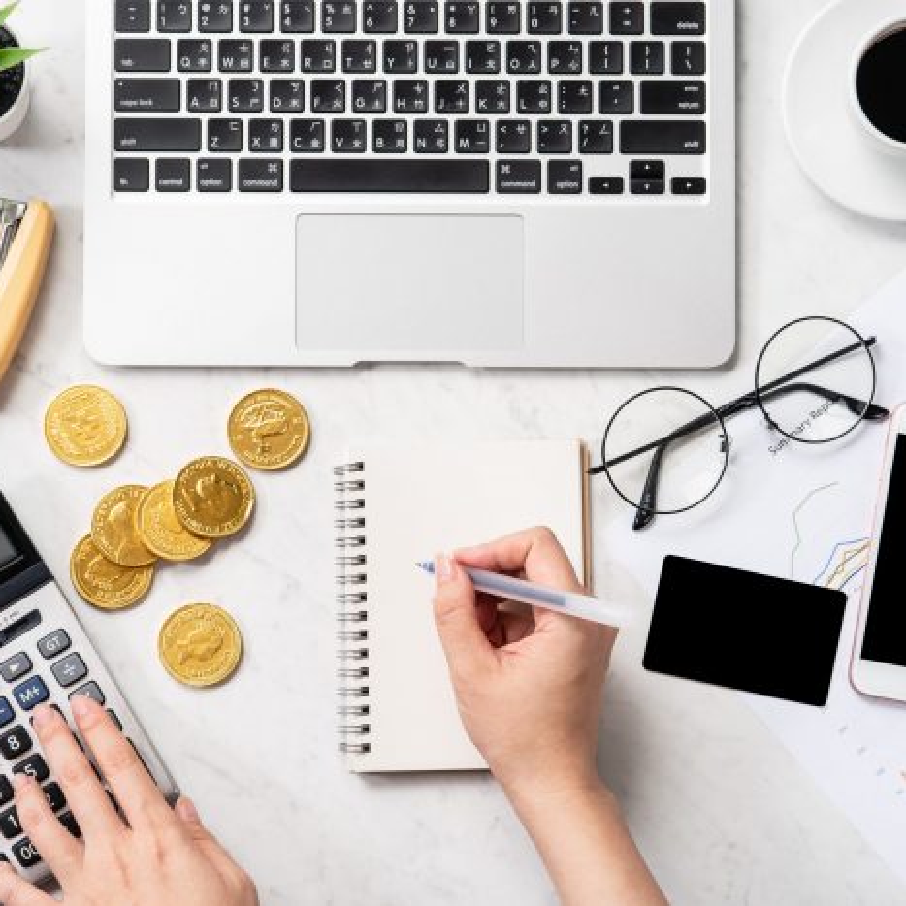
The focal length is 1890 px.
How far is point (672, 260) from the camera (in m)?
0.87
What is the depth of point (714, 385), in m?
0.89
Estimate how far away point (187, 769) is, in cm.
87.6
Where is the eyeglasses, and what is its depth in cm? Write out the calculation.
Location: (697, 437)
Edges: (608, 480), (872, 352)
Apparent span = √((872 − 608)² + (480 − 352)²) = 293 px
True span ≈ 13.7 cm
Depth = focal length × true span ÷ apparent span = 1890 × 13.7 ÷ 293 = 88.4 cm
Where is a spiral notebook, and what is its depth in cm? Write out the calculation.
Location: (398, 592)
Edges: (352, 767), (487, 445)
Apparent span = √((487 − 352)² + (767 − 445)²) = 349 px
True span ≈ 16.1 cm
Depth = focal length × true span ÷ apparent span = 1890 × 16.1 ÷ 349 = 87.2 cm
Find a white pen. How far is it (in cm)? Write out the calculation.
Location: (544, 596)
Edges: (418, 563), (629, 617)
Apparent span = √((629 − 418)² + (617 − 563)²) = 218 px
True span ≈ 9.2 cm
Depth = focal length × true span ÷ apparent span = 1890 × 9.2 ÷ 218 = 79.8 cm
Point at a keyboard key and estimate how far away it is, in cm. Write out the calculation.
Location: (387, 175)
Edges: (290, 175), (487, 177)
Apparent span = √((487 − 290)² + (177 − 175)²) = 197 px
True span ≈ 9.1 cm
Depth = focal length × true span ÷ apparent span = 1890 × 9.1 ÷ 197 = 87.3 cm
